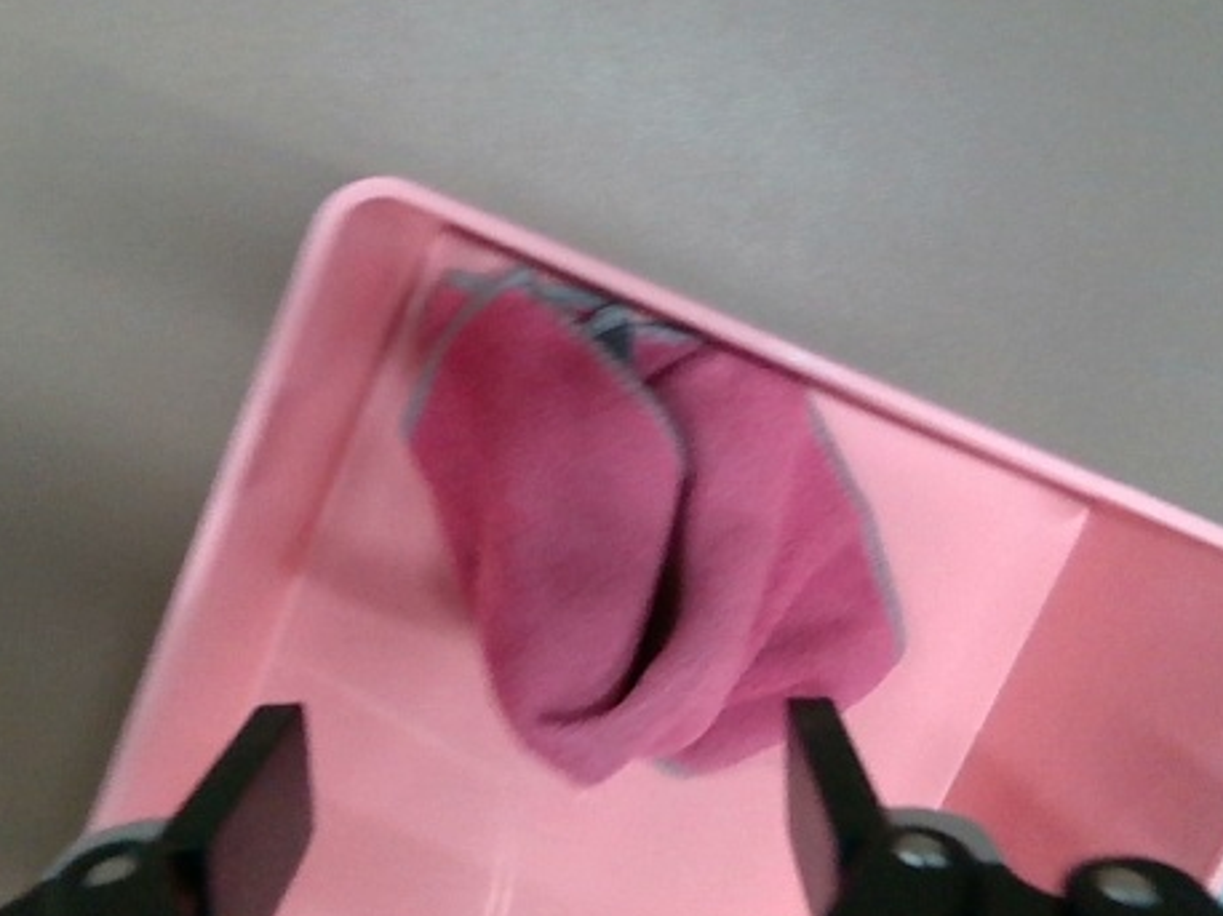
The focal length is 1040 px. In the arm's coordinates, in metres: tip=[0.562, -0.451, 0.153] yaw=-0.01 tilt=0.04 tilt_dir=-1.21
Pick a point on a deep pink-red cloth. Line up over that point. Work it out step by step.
Deep pink-red cloth: at (660, 538)
Going straight down, the gripper lands at: (563, 551)
Offset right in the picture ≈ 0.024 m
Offset up in the picture ≈ -0.002 m
Picture right, in the arm's axes = (cos(yaw), sin(yaw)) = (cos(-0.01), sin(-0.01)) = (1.000, -0.010)
Picture up, in the arm's axes = (-sin(yaw), cos(yaw)) = (0.010, 1.000)
Move = offset right × picture right + offset up × picture up = 0.024 × (1.000, -0.010) + (-0.002) × (0.010, 1.000) = (0.024, -0.002) m
Target = tip + move = (0.562, -0.451) + (0.024, -0.002) = (0.586, -0.453) m
Length of the move = √(0.024² + (-0.002)²) = 0.024 m
Lined up to begin with (within 0.02 m)? 0.024 ≥ 0.02, so no
